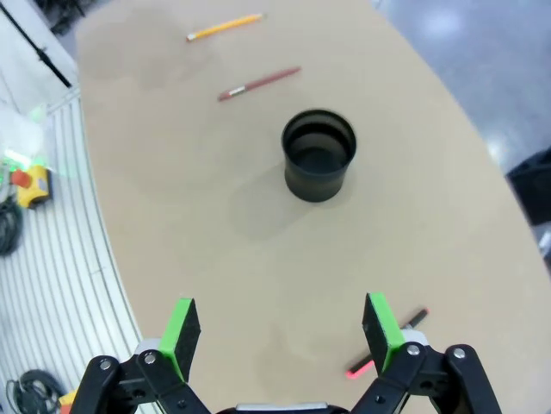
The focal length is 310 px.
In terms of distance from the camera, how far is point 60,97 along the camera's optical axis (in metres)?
0.670

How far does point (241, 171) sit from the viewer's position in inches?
17.16

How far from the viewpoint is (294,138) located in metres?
0.385

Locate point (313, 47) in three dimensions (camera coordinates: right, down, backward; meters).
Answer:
(0.066, -0.290, -0.485)

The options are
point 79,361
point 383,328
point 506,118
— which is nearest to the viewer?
point 383,328

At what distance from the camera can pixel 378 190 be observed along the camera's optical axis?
417 millimetres

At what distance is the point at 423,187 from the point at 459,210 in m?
0.066

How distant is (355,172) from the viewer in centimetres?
42.5

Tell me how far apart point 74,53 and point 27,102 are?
81.4cm

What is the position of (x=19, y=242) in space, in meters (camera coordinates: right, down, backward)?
(-0.619, 0.064, -0.572)

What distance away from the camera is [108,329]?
1.700 ft

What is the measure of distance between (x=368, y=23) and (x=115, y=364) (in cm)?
62.3

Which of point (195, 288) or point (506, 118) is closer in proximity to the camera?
point (195, 288)

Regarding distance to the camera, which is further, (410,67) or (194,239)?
(410,67)

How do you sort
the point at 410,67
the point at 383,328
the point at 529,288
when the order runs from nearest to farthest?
the point at 383,328 → the point at 529,288 → the point at 410,67

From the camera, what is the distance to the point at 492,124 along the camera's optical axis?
145.6cm

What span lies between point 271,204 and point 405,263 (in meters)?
0.197

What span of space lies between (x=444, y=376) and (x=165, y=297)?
37.9 centimetres

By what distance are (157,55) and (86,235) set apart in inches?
15.23

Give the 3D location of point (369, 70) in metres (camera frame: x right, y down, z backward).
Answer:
(0.157, -0.243, -0.468)

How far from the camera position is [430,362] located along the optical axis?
0.299 ft

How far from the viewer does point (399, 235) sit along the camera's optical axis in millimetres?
400

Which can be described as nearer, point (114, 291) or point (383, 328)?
point (383, 328)
